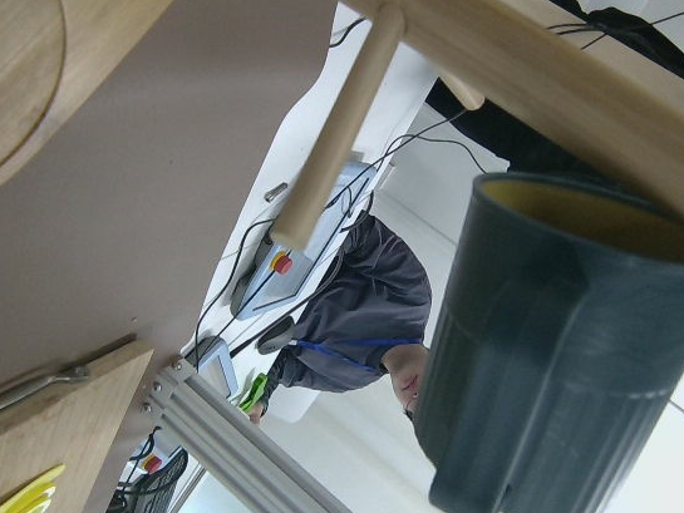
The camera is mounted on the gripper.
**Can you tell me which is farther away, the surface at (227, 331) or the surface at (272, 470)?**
surface at (227, 331)

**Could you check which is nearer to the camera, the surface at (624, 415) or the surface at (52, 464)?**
surface at (624, 415)

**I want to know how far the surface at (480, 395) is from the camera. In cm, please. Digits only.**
16.7

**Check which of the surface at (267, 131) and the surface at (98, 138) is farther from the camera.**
surface at (267, 131)

